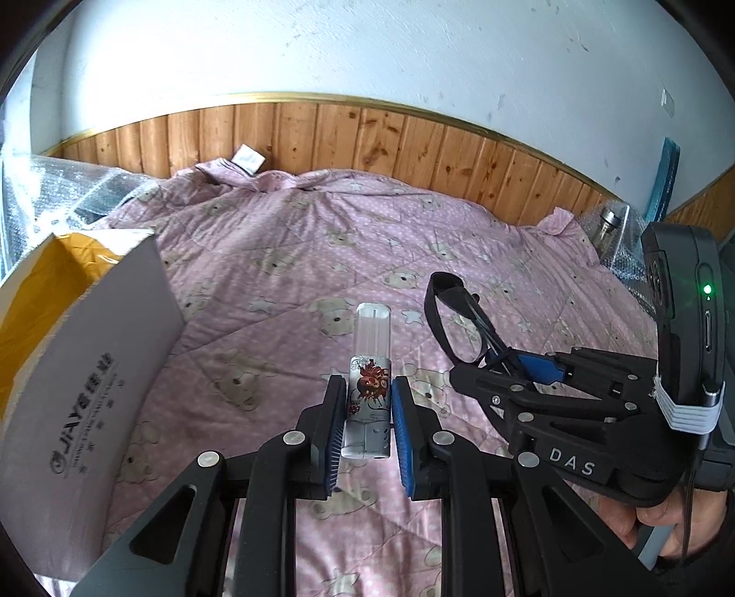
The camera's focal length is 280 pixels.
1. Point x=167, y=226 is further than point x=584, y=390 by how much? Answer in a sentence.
Measured from the camera, point x=167, y=226 sits behind point x=584, y=390 by 25.4 centimetres.
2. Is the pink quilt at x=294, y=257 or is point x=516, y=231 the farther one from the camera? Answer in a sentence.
For the pink quilt at x=294, y=257 versus point x=516, y=231, the deeper object is point x=516, y=231.
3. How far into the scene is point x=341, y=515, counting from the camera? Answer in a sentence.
Point x=341, y=515 appears at a camera distance of 16.8 centimetres.
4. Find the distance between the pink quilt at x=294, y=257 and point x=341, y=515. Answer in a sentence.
Taking depth into account, the pink quilt at x=294, y=257 and point x=341, y=515 are 32.9 centimetres apart.
